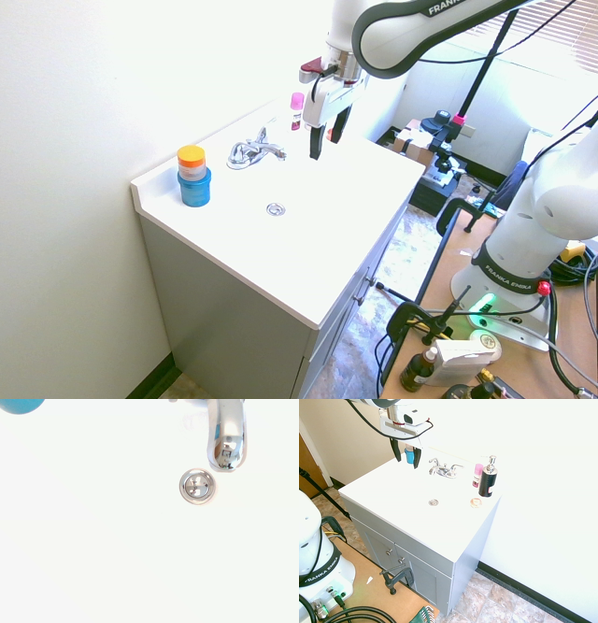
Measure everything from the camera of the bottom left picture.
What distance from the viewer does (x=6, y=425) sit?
0.46 meters

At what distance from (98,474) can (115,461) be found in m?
0.03

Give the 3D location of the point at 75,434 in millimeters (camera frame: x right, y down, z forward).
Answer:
(-118, -118, 452)

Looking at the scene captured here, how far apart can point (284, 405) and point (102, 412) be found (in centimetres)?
28.2

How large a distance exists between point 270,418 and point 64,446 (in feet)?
1.06

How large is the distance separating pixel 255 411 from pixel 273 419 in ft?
0.10

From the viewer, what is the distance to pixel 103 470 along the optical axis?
1.476 ft

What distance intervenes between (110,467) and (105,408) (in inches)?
3.61

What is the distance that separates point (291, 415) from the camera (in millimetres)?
439

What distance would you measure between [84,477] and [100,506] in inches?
2.09

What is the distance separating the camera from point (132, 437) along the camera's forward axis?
1.472 feet

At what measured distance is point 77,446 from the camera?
0.45 meters

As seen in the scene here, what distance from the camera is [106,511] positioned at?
1.474 ft

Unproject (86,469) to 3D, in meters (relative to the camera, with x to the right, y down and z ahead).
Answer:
(-0.101, -0.061, 0.451)

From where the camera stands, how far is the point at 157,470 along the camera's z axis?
0.45m

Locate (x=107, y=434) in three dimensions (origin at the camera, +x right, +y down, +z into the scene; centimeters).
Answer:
(-6.7, -11.7, 45.0)

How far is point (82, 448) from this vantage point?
45.1cm

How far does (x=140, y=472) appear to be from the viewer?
448 mm
